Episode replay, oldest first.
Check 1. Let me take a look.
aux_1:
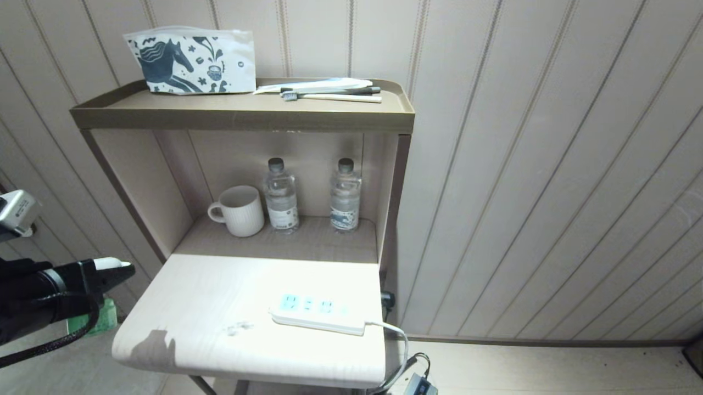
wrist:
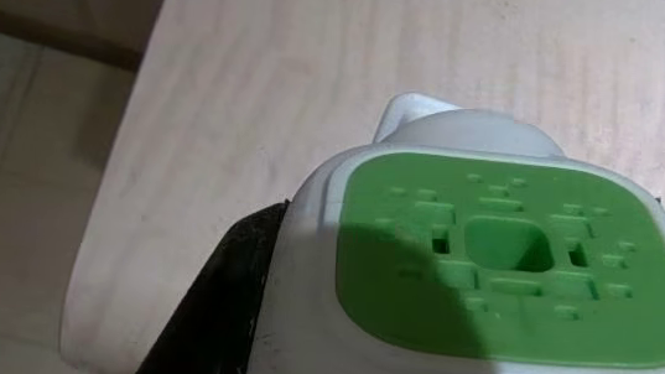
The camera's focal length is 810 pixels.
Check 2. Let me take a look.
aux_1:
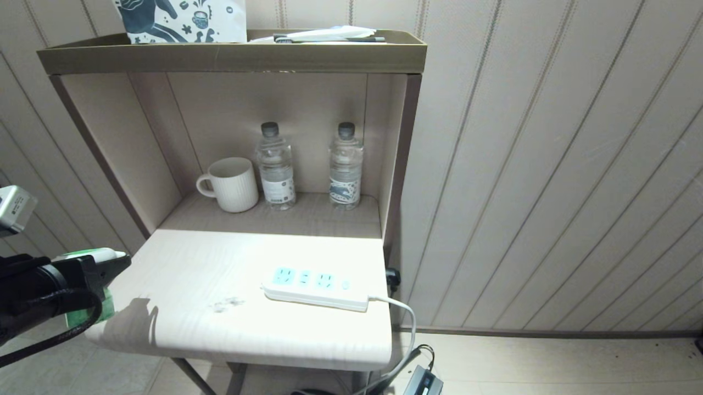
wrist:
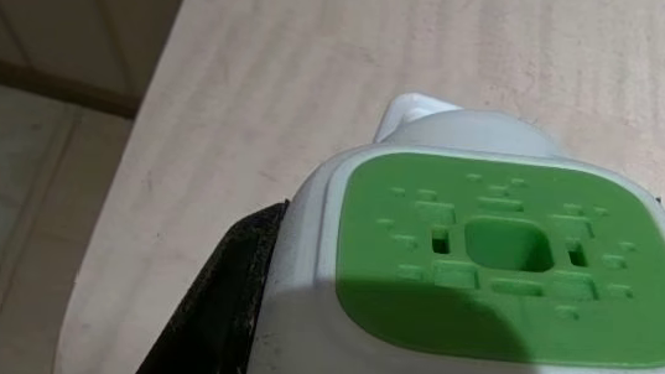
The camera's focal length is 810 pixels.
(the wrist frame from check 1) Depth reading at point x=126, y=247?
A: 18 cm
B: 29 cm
B

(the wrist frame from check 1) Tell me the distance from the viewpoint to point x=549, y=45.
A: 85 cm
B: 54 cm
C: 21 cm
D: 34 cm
D

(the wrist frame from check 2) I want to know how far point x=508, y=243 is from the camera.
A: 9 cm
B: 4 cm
A

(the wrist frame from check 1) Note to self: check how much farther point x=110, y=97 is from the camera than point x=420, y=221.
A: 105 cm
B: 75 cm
A

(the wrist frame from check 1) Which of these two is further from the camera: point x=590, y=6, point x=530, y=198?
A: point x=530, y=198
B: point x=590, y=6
B

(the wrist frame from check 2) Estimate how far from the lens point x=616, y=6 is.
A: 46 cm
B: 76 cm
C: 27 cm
C

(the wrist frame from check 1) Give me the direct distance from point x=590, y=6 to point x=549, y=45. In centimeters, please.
3 cm.

